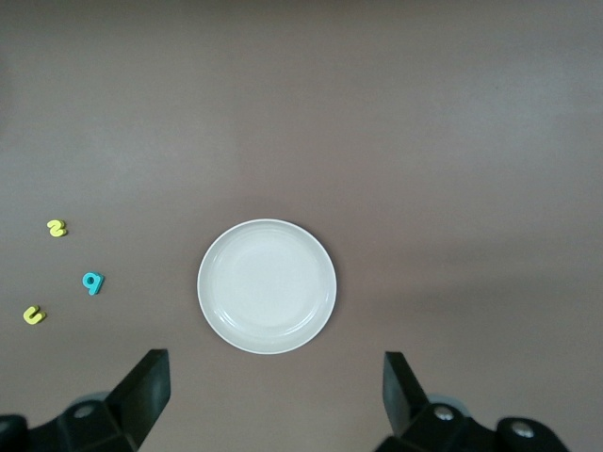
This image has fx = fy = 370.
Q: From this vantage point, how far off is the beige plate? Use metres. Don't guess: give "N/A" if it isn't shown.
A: 0.540
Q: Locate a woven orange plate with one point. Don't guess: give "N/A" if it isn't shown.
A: N/A
